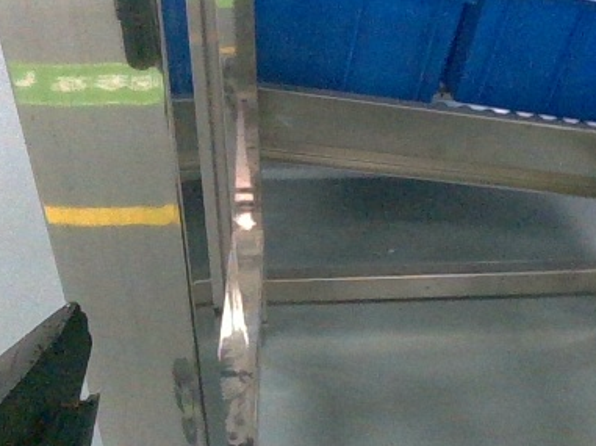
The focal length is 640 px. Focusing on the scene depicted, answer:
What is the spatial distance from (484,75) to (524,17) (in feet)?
0.30

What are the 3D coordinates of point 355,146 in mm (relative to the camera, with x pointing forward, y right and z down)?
(851, 77, -104)

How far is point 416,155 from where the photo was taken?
865 millimetres

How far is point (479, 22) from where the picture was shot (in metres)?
0.81

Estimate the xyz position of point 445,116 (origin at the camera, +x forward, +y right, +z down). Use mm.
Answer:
(831, 194, -142)

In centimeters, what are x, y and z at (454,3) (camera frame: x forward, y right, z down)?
(79.1, 19.9, -28.1)

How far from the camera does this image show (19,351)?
0.09 metres

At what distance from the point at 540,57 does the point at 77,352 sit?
0.87 m

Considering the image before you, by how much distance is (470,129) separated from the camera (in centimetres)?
84.6

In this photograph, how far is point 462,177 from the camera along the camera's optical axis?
2.923 ft

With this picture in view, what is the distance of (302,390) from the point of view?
824mm

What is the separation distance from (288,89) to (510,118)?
0.31 m

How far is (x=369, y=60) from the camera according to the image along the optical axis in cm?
83.1

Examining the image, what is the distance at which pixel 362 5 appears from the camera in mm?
786

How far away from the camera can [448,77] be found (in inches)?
34.96

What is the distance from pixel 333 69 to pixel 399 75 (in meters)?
0.09

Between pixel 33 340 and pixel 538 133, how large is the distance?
33.87 inches
